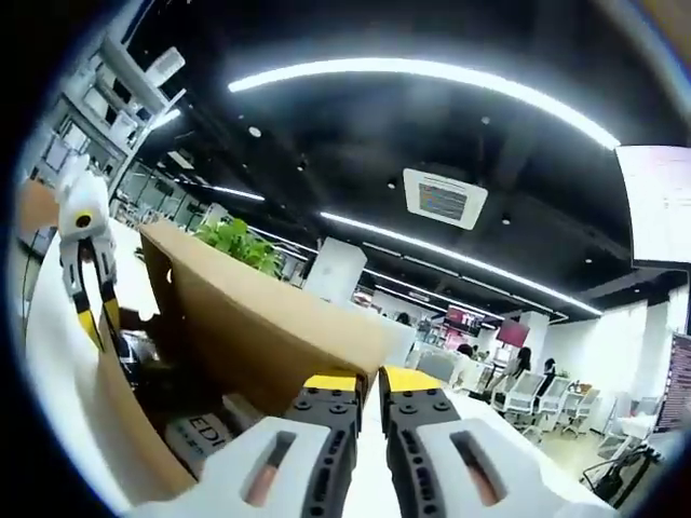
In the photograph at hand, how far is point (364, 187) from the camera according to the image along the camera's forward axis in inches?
121.73

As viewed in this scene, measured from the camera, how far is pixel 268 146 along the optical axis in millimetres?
2899

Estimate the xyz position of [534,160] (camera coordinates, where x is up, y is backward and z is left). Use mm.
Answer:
(957, -1492, -1579)

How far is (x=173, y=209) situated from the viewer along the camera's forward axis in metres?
3.980

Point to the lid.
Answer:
[248, 325]

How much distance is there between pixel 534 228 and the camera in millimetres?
2241

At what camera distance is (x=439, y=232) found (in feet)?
11.033

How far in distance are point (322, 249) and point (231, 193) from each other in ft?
8.905

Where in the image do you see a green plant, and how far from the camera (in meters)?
(243, 242), 0.704 meters

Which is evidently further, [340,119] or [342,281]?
[342,281]

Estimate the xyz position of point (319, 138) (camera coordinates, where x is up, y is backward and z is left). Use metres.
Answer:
(1.549, -2.469, 0.556)

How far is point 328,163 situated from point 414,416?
3194 millimetres

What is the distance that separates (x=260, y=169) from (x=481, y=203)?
3.612 metres

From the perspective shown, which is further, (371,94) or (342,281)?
(342,281)

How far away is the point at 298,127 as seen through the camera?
93.70 inches

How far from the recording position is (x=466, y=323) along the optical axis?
10.088ft

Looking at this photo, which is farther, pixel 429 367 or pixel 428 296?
pixel 428 296

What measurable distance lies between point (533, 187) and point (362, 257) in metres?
3.814

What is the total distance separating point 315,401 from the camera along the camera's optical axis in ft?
0.222
